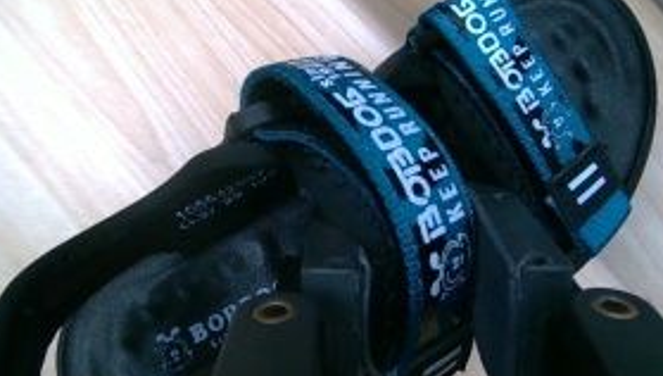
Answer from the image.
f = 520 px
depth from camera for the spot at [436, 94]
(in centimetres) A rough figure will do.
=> around 11 centimetres
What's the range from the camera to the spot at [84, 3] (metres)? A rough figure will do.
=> around 0.20 metres
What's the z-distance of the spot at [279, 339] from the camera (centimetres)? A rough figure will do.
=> around 6 centimetres
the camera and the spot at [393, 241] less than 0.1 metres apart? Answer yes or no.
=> yes
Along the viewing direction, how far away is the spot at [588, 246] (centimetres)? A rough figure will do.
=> around 11 centimetres
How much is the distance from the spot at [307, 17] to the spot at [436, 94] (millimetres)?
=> around 96 millimetres
